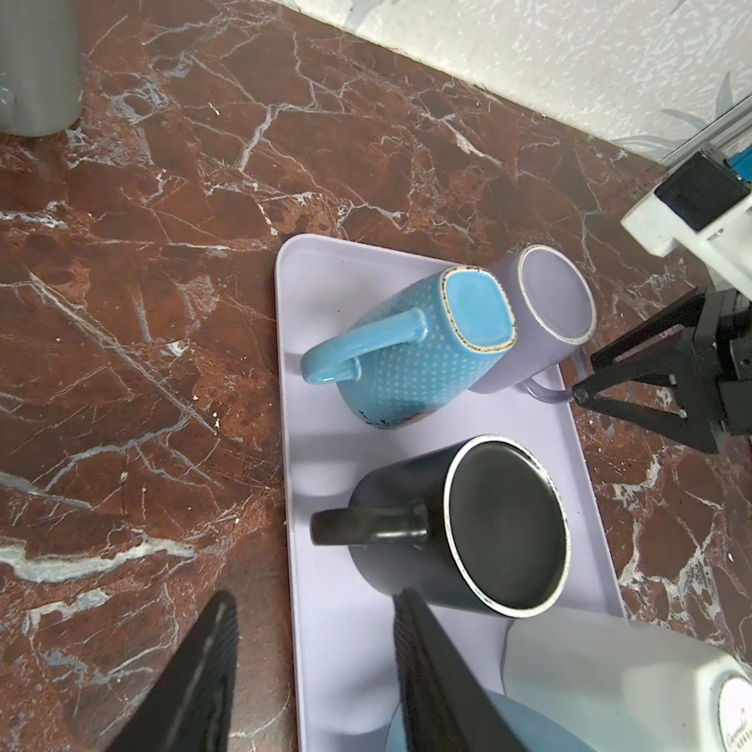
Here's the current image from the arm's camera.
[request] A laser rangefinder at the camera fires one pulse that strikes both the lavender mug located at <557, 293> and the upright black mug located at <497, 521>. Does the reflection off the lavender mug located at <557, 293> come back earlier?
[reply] No
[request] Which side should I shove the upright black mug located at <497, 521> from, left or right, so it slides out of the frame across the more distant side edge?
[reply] Right
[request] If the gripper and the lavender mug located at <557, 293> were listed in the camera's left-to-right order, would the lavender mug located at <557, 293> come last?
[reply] Yes
